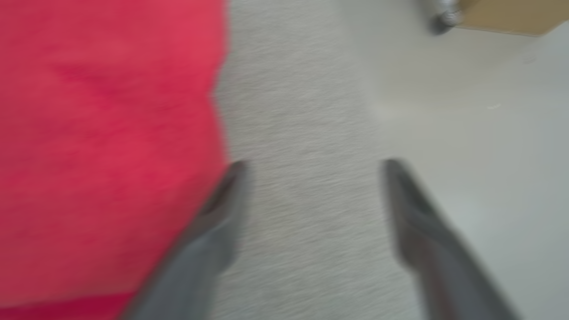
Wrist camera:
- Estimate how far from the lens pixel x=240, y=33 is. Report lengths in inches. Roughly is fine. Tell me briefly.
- 7 inches, roughly.
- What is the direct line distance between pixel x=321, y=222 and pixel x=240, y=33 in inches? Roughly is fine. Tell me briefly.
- Estimated: 4 inches.
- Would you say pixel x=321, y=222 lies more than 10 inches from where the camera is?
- no
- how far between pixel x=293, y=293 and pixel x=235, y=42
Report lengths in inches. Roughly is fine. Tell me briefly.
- The distance is about 5 inches.
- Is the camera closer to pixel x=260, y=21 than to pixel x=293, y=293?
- no
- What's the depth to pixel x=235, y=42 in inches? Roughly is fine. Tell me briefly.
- Maybe 7 inches.
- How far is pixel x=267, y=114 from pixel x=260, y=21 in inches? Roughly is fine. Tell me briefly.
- The distance is about 2 inches.
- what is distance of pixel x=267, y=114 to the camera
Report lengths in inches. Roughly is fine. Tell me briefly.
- I'd estimate 7 inches.
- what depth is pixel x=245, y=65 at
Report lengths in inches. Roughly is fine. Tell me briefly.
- About 7 inches.
